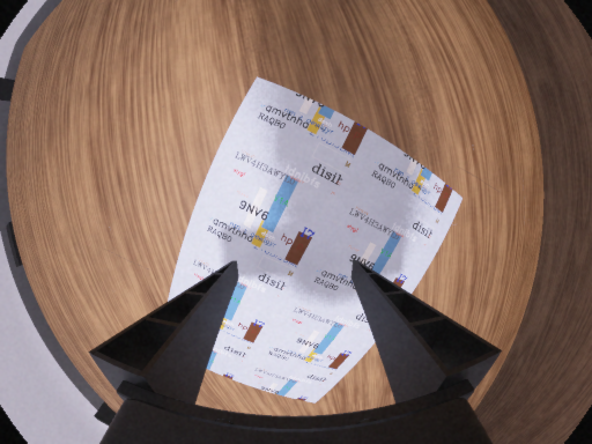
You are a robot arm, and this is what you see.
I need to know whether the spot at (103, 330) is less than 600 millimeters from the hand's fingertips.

Yep

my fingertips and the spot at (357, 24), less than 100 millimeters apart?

Nope

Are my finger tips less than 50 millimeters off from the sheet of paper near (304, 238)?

Yep

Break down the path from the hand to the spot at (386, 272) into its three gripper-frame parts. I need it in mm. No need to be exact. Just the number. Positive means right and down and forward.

(+80, +16, +23)

